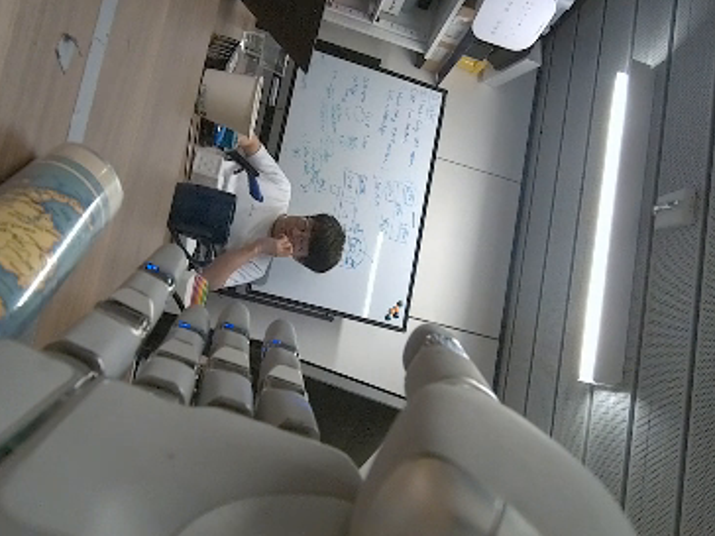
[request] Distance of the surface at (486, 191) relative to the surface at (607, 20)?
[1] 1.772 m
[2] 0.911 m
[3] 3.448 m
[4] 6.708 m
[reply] 2
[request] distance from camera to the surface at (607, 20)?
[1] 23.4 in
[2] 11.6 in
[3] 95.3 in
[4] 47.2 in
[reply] 3
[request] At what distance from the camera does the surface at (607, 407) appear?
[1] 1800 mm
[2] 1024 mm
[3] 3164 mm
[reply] 1
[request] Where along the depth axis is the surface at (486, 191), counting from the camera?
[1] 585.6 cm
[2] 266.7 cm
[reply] 2
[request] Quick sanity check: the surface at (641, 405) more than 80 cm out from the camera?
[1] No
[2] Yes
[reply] 2
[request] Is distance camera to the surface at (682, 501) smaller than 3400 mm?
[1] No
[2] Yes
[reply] 2
